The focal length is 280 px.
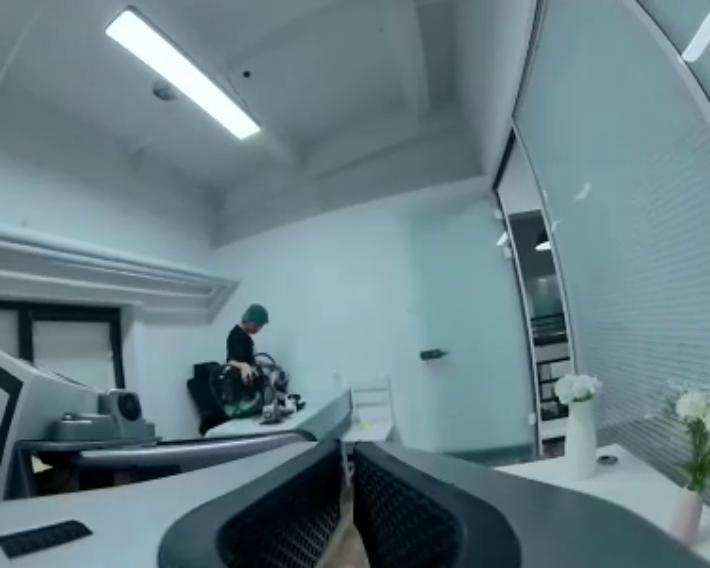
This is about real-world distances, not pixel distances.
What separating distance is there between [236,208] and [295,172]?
32.91 inches

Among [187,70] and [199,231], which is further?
[199,231]

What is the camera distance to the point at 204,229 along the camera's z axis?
3.120 metres

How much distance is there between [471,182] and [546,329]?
1.513 metres

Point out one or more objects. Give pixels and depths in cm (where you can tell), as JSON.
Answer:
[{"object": "white vase", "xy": [578, 427], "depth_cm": 61.9}, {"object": "pink vase", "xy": [686, 514]}]

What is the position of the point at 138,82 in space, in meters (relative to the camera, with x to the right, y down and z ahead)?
(-1.703, -1.646, 1.672)

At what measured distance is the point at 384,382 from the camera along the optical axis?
2463 millimetres

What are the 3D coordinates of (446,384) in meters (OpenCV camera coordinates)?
(0.789, 0.851, 2.290)

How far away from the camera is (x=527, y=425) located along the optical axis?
203.8 centimetres

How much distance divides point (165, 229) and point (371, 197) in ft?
6.991

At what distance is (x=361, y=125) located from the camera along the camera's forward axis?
9.539 ft

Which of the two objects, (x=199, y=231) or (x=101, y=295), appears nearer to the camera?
(x=101, y=295)

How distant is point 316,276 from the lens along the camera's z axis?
276.3 centimetres

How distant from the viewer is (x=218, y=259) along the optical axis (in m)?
3.165

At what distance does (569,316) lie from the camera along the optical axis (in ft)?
4.155

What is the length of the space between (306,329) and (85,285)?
78.43 inches

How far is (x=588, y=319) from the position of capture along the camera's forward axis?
107.3 centimetres

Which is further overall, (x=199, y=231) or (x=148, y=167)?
(x=199, y=231)
